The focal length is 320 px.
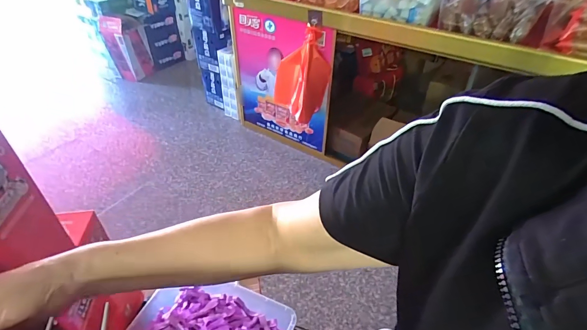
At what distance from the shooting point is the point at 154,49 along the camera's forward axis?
2.613 m

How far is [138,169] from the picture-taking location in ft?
5.503

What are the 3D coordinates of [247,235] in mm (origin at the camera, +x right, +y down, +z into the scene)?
(-54, 82, 372)

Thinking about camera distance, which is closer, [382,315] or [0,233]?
[0,233]

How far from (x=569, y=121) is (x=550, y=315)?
99 millimetres

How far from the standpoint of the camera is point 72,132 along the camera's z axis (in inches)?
76.26

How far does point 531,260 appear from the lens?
6.51 inches

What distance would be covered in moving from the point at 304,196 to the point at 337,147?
360 millimetres

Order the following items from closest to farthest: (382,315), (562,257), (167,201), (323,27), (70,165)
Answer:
(562,257)
(382,315)
(323,27)
(167,201)
(70,165)

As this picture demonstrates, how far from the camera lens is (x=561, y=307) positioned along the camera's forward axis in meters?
0.150

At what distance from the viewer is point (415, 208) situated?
9.12 inches

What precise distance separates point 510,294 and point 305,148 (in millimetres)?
1629

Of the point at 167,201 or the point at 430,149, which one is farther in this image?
the point at 167,201

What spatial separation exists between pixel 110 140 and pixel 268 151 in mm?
922

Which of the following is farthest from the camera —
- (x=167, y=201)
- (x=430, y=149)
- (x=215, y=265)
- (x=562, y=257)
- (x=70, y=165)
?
(x=70, y=165)

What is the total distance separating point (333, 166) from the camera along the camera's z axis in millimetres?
1723

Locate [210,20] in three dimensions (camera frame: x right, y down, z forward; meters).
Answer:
(-0.445, -0.778, 1.735)

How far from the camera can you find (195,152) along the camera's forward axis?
184.3 centimetres

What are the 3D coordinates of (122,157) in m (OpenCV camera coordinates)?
(-0.925, -0.038, 1.742)

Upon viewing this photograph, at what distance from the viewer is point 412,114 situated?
2020mm

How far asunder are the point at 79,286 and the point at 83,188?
57.83 inches

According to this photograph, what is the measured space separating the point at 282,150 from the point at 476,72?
104.6 cm

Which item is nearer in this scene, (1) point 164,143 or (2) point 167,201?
(2) point 167,201
